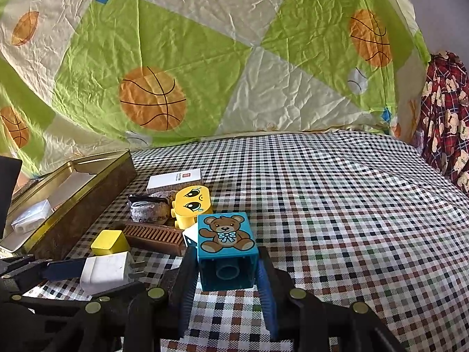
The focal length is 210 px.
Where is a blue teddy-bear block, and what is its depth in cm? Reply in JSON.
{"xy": [226, 250], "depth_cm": 10.6}
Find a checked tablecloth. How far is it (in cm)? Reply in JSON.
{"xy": [343, 219], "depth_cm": 20.8}
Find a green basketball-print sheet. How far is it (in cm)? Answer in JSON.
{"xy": [187, 62], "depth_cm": 37.6}
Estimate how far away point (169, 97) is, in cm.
41.5
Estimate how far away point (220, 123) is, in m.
0.453
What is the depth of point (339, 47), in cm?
34.3
